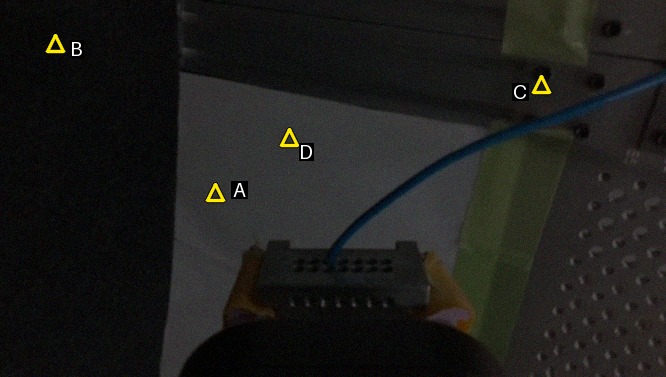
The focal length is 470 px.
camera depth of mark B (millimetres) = 354
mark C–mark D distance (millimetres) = 192
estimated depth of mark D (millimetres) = 391
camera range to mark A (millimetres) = 448
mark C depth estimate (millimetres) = 293
